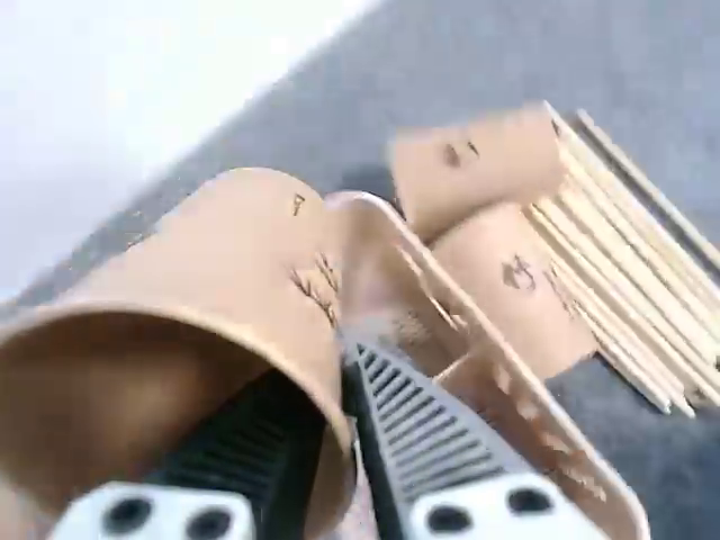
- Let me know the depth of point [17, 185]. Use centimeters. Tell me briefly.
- That's 35.1 centimetres.
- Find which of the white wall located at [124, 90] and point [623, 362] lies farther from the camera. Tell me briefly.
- The white wall located at [124, 90] is the more distant one.
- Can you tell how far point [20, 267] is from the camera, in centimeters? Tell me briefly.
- Looks like 40.3 centimetres.
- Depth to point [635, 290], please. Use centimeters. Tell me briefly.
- Looks like 29.4 centimetres.
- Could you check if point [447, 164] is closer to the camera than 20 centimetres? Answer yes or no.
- no
